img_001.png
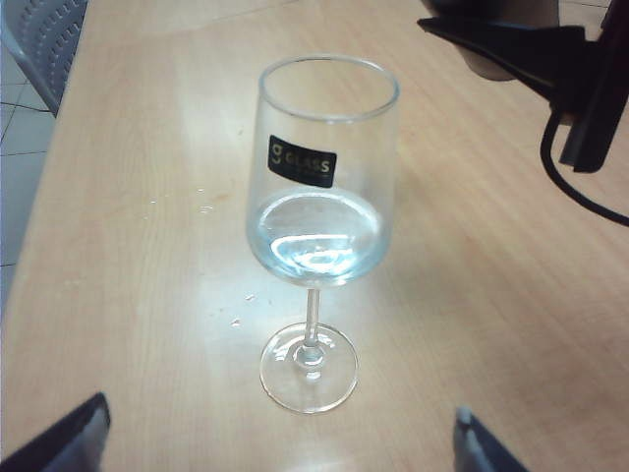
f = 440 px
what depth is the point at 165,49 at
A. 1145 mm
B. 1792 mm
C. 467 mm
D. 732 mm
D
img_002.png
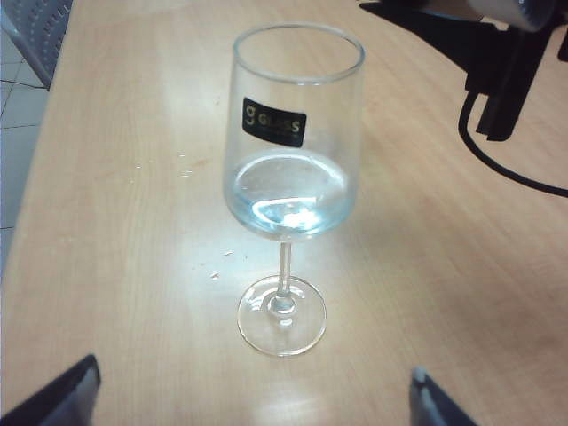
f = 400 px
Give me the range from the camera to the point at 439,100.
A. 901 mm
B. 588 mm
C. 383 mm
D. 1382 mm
B
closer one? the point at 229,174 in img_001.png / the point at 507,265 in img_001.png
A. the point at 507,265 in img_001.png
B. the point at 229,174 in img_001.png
A
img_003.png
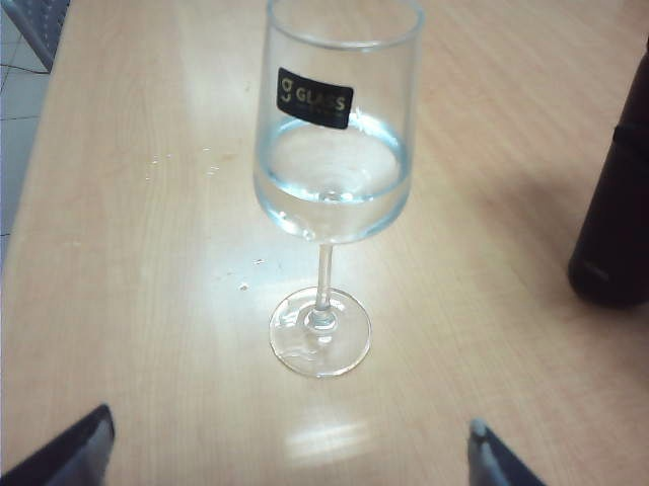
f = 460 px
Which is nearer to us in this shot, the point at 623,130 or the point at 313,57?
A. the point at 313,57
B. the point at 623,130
A
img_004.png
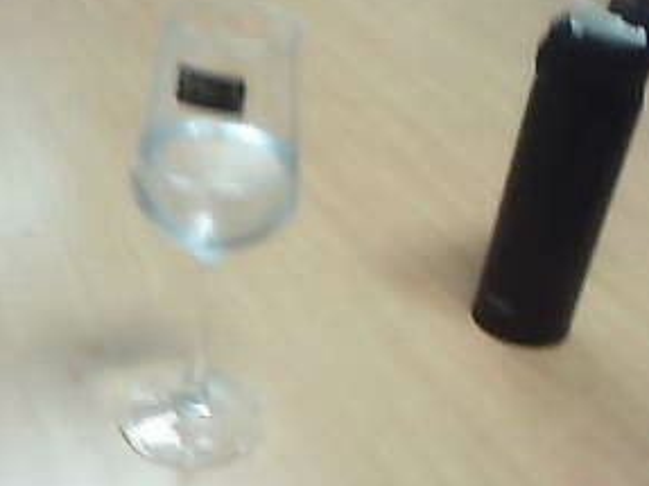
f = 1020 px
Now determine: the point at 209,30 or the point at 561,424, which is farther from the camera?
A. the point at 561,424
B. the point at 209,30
A
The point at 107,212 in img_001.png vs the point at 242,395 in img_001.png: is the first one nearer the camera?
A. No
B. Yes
A
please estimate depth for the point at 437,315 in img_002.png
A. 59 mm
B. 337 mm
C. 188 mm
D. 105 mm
B
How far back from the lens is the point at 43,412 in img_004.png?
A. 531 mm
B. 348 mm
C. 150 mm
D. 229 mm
A
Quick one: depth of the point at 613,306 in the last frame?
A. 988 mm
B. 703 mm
B
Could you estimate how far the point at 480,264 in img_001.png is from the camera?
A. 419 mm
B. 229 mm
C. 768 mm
A
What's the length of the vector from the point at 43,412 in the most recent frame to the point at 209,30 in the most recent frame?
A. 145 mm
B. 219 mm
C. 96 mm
B
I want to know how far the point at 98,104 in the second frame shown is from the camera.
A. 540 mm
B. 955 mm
A
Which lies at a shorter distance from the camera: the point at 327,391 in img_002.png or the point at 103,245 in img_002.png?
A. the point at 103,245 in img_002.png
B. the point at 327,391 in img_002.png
B
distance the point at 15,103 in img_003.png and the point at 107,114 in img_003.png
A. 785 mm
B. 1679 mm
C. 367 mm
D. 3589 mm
B
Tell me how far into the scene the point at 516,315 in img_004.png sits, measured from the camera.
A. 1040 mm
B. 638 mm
B
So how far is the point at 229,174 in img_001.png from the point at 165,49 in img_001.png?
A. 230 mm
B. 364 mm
B
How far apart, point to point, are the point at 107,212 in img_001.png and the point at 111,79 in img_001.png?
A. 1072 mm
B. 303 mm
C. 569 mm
B
